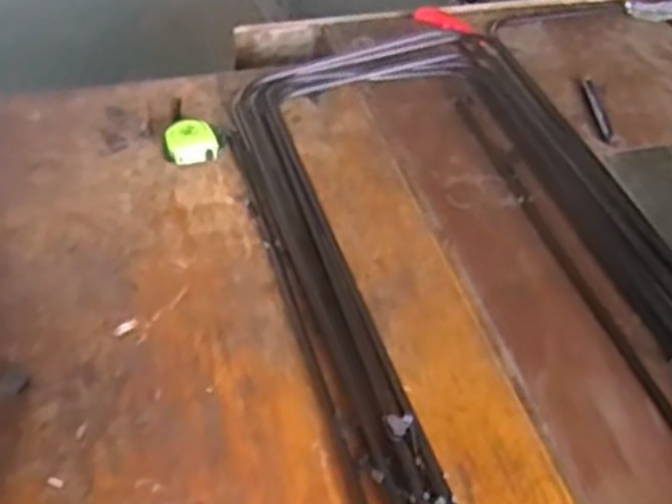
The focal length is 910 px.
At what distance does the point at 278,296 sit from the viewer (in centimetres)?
100.1

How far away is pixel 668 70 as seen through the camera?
4.588 ft

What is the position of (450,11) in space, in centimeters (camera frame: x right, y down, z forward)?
(18.8, -39.3, 147.8)

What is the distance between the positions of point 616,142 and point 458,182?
10.13 inches

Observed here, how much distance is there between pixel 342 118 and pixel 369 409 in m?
0.500

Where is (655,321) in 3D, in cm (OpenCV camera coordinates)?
(34.8, 7.6, 97.3)

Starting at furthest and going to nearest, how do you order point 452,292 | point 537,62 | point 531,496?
point 537,62 > point 452,292 > point 531,496

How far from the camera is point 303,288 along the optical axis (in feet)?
3.316

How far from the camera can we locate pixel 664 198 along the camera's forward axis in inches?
45.25

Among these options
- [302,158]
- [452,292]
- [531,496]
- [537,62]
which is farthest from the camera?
[537,62]

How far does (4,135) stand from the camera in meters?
1.188

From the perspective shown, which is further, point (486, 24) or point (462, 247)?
point (486, 24)

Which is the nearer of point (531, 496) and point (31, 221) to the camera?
point (531, 496)

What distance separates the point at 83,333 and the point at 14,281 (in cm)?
11.4

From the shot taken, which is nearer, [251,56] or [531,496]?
[531,496]

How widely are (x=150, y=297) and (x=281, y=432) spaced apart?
22.6 centimetres

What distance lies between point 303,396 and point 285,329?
90 millimetres

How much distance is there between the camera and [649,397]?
91.7 cm

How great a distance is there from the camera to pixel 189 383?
2.986 feet

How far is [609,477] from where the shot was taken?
32.85 inches

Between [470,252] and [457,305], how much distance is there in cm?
8.7

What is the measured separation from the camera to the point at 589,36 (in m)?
1.465

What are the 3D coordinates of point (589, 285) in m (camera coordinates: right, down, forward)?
(0.290, 0.038, 1.024)
